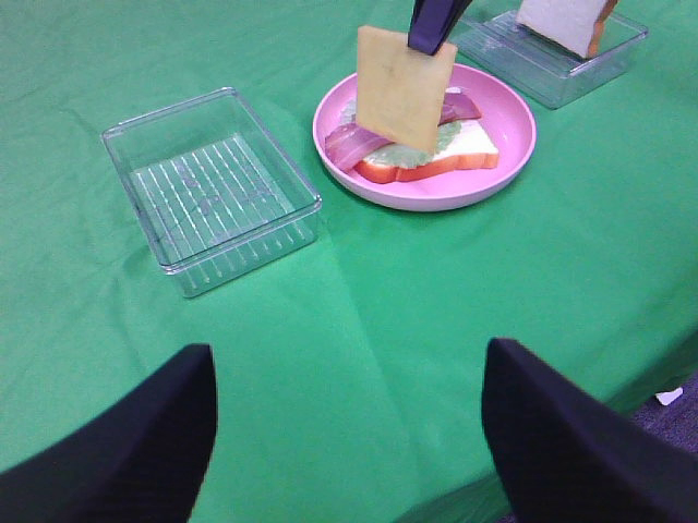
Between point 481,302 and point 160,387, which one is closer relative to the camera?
point 160,387

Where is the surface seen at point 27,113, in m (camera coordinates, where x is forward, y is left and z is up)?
(0.596, 0.350, 0.136)

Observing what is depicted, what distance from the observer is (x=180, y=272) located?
40.2 centimetres

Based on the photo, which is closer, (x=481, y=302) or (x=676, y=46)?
(x=481, y=302)

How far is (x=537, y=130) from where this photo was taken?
1.807ft

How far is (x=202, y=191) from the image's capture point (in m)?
0.508

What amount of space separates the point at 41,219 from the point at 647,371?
1.684 feet

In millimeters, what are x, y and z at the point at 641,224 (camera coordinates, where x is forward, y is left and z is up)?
(465, -253, 11)

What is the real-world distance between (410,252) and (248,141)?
20.9 cm

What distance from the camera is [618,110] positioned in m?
0.566

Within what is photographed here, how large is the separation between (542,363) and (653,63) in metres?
0.642

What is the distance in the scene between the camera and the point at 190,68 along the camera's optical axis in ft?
2.118

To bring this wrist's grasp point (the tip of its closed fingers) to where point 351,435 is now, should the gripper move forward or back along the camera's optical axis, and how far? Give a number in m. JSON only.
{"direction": "forward", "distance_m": 0.234}

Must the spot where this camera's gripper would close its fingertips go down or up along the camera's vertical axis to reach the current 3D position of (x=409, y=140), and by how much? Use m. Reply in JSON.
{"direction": "up", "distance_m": 0.119}

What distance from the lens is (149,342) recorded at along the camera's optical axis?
404 mm

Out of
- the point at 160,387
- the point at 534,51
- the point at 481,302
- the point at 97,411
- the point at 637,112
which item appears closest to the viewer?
the point at 160,387

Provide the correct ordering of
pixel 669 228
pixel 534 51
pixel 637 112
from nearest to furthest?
1. pixel 669 228
2. pixel 637 112
3. pixel 534 51

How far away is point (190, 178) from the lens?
520 millimetres

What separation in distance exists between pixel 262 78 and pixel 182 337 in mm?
340

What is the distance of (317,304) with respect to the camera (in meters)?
0.421

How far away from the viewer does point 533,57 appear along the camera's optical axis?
563 mm

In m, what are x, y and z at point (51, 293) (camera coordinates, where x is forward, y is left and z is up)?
(0.437, 0.237, -0.045)

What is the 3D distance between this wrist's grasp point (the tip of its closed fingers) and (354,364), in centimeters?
27.3

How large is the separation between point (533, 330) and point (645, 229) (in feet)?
0.493

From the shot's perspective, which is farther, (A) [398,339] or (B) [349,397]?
(A) [398,339]

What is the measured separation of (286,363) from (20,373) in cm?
19.2

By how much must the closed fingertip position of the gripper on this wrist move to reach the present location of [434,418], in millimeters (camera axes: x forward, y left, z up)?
(240, -59, -89)
